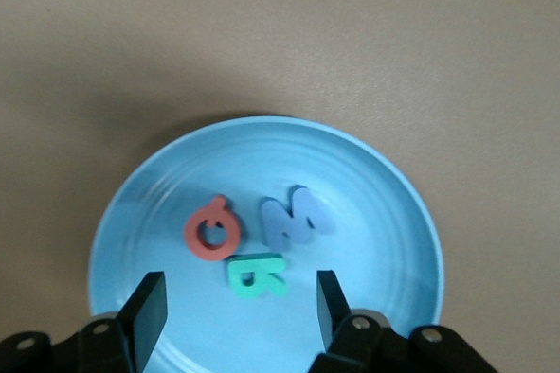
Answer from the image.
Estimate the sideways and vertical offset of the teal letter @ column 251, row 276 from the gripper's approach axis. 0.1 inches to the right / 0.8 inches down
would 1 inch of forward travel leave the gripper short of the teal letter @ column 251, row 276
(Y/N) Y
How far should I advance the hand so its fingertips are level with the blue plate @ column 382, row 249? around 2.0 inches
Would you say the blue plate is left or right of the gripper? right
